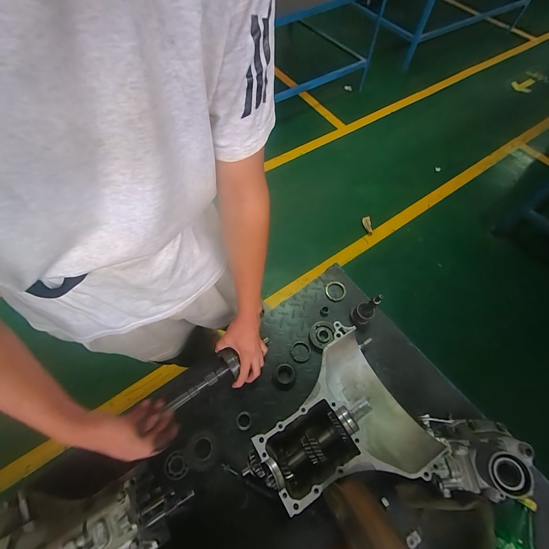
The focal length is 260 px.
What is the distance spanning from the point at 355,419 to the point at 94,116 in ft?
1.925

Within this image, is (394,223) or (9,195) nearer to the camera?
(9,195)

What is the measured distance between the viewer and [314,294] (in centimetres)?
73.0

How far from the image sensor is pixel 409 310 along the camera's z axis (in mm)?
1595

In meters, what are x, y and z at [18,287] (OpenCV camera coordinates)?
(-0.278, 0.014, 0.281)

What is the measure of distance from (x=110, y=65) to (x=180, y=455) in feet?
2.132

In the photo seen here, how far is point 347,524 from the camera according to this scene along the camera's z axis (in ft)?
1.194

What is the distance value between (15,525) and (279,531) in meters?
0.463

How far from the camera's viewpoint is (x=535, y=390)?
1.399 metres

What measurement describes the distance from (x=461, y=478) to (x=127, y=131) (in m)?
0.721

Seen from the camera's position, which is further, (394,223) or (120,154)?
(394,223)

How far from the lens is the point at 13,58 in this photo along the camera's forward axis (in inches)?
6.38

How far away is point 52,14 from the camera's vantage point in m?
0.158

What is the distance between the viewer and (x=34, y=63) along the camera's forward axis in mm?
169

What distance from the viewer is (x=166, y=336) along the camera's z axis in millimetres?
612

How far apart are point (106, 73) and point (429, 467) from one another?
0.683 meters

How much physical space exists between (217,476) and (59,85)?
2.157 ft

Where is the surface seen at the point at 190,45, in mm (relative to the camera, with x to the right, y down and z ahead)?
(-68, -187, 212)

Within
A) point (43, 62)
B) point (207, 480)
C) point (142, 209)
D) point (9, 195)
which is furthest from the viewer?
point (207, 480)

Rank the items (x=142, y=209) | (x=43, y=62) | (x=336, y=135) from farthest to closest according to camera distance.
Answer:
(x=336, y=135) → (x=142, y=209) → (x=43, y=62)

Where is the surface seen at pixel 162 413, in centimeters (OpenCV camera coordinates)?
(-20.8, 25.7, 48.0)

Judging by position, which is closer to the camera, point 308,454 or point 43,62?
point 43,62

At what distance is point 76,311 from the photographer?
397mm
